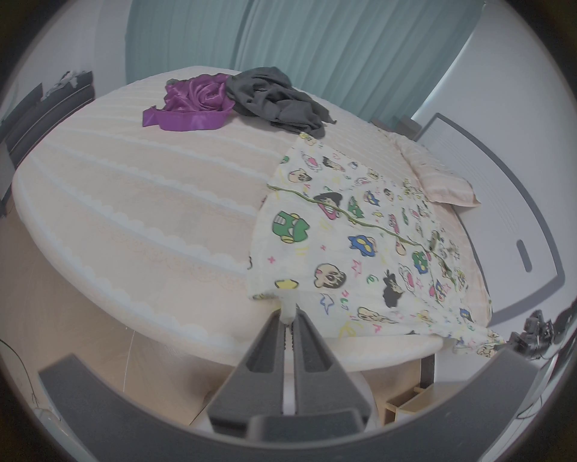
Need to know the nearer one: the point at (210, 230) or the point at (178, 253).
The nearer to the camera, of the point at (210, 230) and the point at (178, 253), is the point at (178, 253).
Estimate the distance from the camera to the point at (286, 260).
The camera's distance to the point at (286, 260) comes out to 17.7 cm.
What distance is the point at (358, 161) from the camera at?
From where the picture was taken, the point at (358, 161) is about 41.5 cm away.
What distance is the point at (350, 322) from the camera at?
The distance from the camera to the point at (350, 322) is 14.9 cm.
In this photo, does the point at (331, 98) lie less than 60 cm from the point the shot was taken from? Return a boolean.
False
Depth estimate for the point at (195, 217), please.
The point at (195, 217) is at a depth of 16.9 cm.
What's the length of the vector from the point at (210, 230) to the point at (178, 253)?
In the real scene, the point at (210, 230) and the point at (178, 253) are separated by 4.4 cm, point to point.
